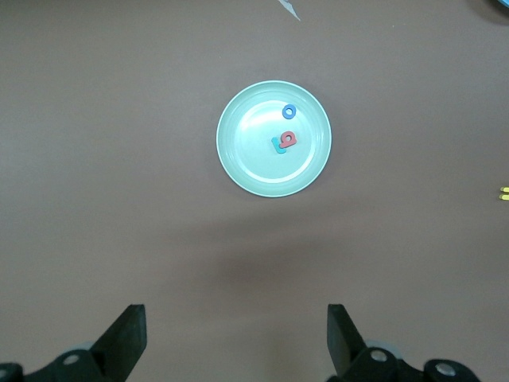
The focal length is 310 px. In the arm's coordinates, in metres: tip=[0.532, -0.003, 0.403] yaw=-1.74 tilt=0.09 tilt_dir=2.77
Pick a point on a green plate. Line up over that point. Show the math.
Green plate: pixel (253, 159)
Going straight down, the gripper lands at: (255, 190)
Gap right in the picture ~ -0.003 m
Gap up in the picture ~ 0.053 m
Picture right, in the arm's axes = (cos(yaw), sin(yaw)) = (cos(-1.74), sin(-1.74)) = (-0.168, -0.986)
Picture up, in the arm's axes = (-sin(yaw), cos(yaw)) = (0.986, -0.168)
Move = gap right * picture right + gap up * picture up = -0.003 * (-0.168, -0.986) + 0.053 * (0.986, -0.168) = (0.053, -0.006) m
Target = tip + move = (0.532, -0.003) + (0.053, -0.006) = (0.585, -0.009) m
Length of the move = sqrt(0.053**2 + (-0.006)**2) = 0.053 m
Lined up already (within 0.02 m)? 0.053 >= 0.02, so no
